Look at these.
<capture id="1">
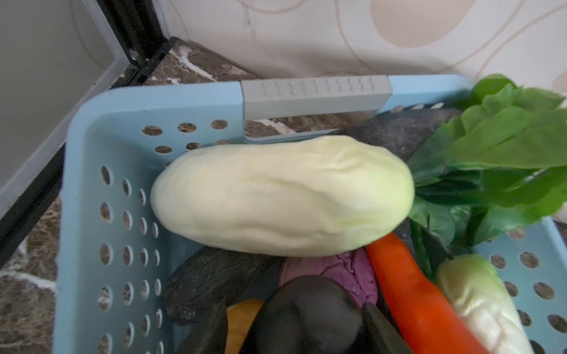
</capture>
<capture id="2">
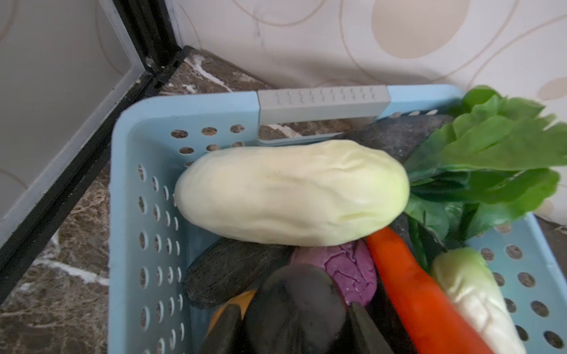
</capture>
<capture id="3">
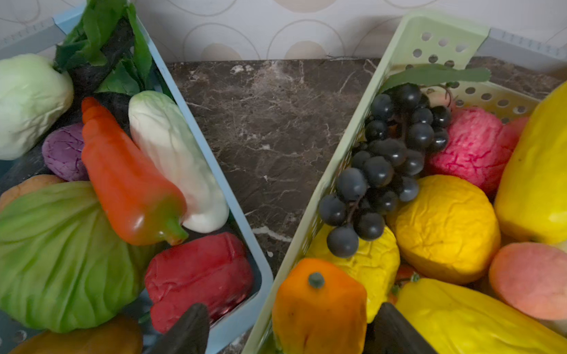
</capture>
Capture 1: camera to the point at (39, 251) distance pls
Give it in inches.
6 in
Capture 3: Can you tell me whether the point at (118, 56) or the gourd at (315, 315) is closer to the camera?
the gourd at (315, 315)
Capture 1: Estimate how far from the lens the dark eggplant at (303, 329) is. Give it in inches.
3 in
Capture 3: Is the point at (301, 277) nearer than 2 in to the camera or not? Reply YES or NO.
NO
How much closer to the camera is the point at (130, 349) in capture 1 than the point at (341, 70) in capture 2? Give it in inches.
5 in
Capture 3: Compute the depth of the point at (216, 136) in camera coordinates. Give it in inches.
10 in
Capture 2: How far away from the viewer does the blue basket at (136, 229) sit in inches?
4 in
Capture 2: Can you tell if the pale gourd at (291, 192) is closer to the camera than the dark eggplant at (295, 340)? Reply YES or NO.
NO
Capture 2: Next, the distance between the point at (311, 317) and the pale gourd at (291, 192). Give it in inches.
2 in
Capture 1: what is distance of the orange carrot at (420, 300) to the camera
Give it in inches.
4 in
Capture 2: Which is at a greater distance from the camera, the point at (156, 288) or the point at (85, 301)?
the point at (85, 301)
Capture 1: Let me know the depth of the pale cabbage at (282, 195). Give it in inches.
4 in
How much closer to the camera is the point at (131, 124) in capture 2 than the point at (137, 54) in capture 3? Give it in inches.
4 in
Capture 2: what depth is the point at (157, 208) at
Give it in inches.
5 in
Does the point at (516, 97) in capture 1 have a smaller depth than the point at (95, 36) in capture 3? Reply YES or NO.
YES
